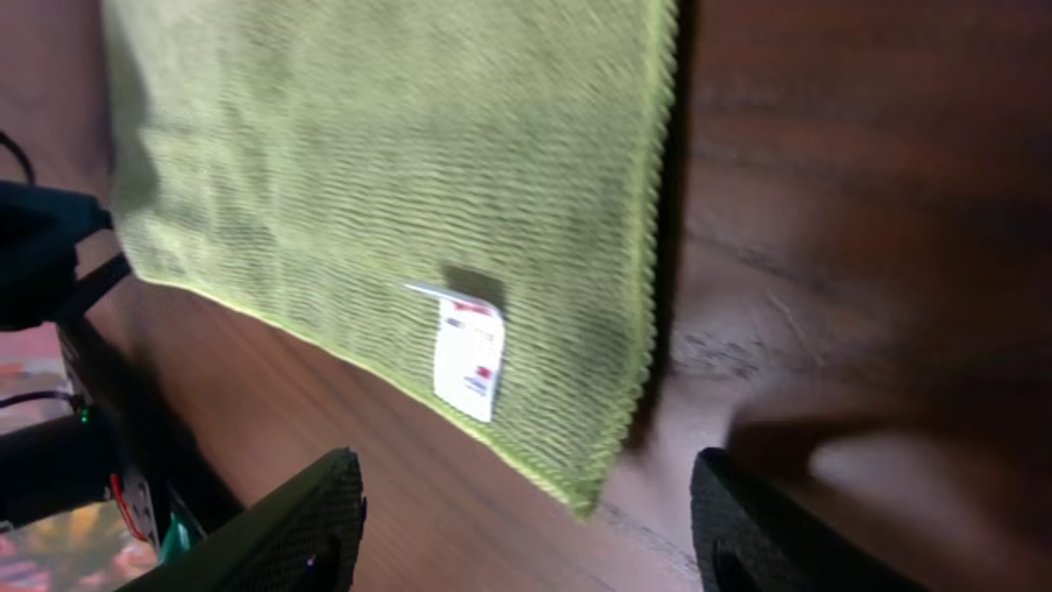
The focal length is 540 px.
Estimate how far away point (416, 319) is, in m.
0.146
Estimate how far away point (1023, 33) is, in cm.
6.0
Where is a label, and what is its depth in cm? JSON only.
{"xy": [469, 344], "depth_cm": 13.3}
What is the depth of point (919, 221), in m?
0.070
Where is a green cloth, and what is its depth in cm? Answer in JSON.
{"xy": [373, 145], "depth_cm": 14.2}
